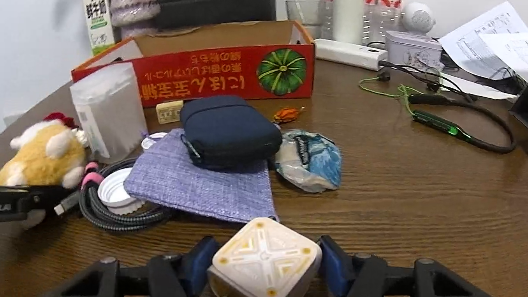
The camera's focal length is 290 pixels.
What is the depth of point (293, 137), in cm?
24.2
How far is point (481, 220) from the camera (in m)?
0.18
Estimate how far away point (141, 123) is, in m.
0.27
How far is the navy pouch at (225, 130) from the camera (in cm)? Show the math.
Actual size ≈ 7.0 cm
Edge pixels: (183, 138), (273, 123)
Size in pixels = √((273 - 183)² + (138 - 123)²) = 91 px
Distance from the camera = focal length × actual size / size in pixels = 290 × 7.0 / 91 = 22.3 cm
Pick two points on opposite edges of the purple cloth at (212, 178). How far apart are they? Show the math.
Actual size ≈ 9.9 cm
Edge pixels: (138, 157), (271, 196)
Size in pixels = √((271 - 138)² + (196 - 157)²) = 139 px
